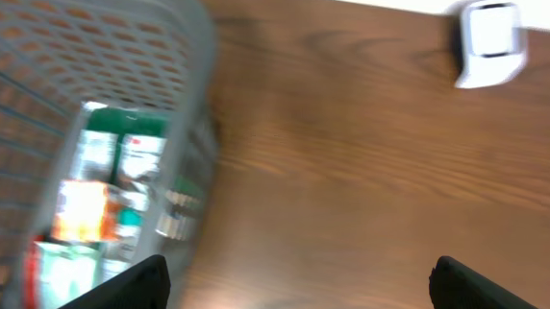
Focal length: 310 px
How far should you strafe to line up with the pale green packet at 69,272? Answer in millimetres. 296 left
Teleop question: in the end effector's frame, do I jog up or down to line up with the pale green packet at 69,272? down
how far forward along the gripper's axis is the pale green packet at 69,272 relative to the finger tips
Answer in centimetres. 22.6
